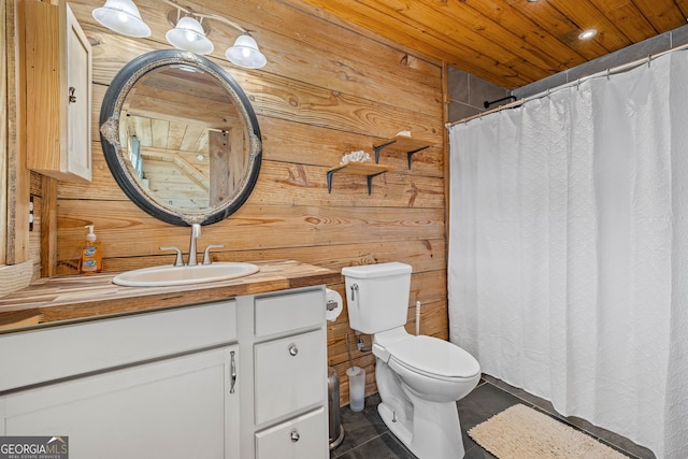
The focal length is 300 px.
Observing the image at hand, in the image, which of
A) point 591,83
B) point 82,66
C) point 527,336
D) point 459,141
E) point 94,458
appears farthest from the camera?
point 459,141

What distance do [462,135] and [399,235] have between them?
88cm

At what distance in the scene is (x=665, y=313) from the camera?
1295mm

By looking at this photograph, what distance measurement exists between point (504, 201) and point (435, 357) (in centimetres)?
113

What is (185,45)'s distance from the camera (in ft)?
3.99

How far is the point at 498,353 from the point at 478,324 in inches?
8.1

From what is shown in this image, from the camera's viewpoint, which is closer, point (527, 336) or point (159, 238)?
point (159, 238)

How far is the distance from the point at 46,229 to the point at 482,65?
8.91 ft

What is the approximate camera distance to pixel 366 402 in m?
1.81

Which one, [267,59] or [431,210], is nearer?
[267,59]

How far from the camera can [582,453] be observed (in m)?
1.38

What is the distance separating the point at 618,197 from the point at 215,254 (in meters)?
1.97

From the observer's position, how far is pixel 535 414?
1.66 m

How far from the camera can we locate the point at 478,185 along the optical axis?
2059 millimetres

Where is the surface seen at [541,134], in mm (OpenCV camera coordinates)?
(1163, -558, 1742)

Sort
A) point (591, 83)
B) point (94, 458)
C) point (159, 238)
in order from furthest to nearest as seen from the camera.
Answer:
point (591, 83) → point (159, 238) → point (94, 458)

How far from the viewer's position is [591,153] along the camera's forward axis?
153 centimetres

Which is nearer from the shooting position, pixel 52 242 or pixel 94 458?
pixel 94 458

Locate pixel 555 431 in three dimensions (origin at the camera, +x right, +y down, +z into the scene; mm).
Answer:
(1089, 1042, 1523)

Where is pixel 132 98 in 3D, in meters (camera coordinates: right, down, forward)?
(-0.87, -0.54, 1.21)

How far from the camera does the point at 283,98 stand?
1563 mm

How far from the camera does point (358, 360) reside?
184 cm

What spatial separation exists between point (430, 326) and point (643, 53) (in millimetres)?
2307
